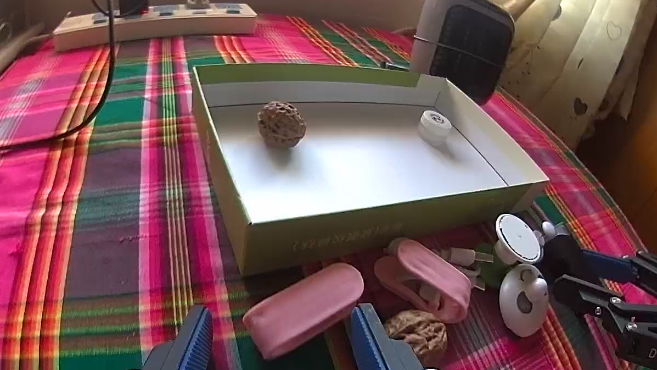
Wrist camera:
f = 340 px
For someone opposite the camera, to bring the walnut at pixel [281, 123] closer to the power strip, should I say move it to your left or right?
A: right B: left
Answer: A
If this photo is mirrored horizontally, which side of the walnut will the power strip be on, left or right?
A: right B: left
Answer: A
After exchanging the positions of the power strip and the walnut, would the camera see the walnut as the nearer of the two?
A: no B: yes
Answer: A
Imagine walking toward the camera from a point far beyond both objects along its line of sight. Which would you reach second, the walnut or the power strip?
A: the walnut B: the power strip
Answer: A
